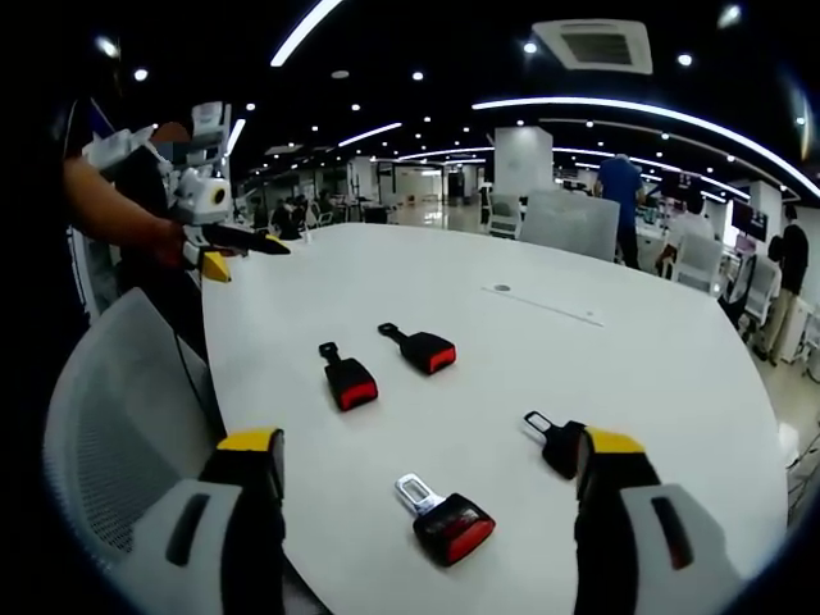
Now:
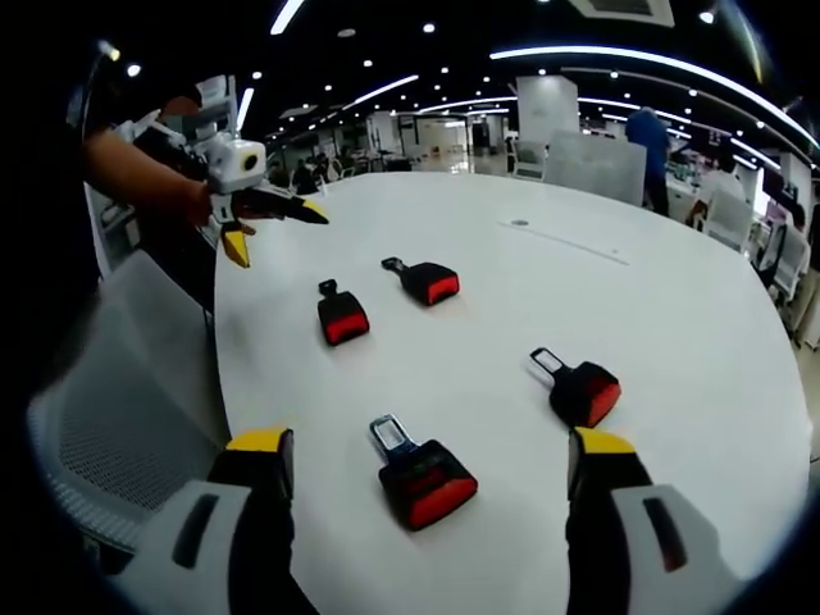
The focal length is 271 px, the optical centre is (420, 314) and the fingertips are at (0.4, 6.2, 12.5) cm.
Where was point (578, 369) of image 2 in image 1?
[565, 428]
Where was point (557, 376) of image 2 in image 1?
[548, 434]
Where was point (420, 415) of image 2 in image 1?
[436, 473]
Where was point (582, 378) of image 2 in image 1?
[569, 436]
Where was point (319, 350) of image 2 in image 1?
[332, 415]
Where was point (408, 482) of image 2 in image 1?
[440, 530]
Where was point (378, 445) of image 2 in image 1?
[405, 500]
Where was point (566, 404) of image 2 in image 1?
[558, 457]
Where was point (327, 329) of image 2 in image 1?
[340, 397]
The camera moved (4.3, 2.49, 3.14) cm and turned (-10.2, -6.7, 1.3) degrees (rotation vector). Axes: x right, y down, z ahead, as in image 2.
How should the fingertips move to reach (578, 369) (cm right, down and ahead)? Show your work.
In image 1: (565, 428)
Lens distortion: too large to triangulate
Estimated depth ≈ 18.3 cm
Right of the camera ≈ 12.4 cm
Down from the camera ≈ 4.4 cm
Offset = (right, down, depth) − fingertips = (12.4, 4.4, 18.3) − (0.4, 6.2, 12.5) = (12.0, -1.8, 5.8) cm
Would the fingertips close on that exact spot? no
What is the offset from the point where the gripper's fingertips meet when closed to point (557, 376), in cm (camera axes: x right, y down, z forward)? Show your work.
In image 1: (548, 434)
Lens distortion: too large to triangulate
Estimated depth ≈ 18.9 cm
Right of the camera ≈ 10.8 cm
Down from the camera ≈ 4.9 cm
Offset = (right, down, depth) − fingertips = (10.8, 4.9, 18.9) − (0.4, 6.2, 12.5) = (10.4, -1.3, 6.4) cm
Would the fingertips close on that exact spot? no
